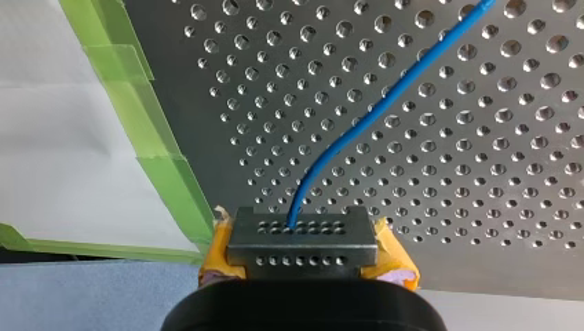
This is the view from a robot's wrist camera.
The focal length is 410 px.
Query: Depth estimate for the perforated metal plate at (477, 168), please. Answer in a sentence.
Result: The camera is 267 millimeters from the perforated metal plate at (477, 168).
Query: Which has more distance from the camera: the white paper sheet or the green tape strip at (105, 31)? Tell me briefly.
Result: The white paper sheet, I'd say.
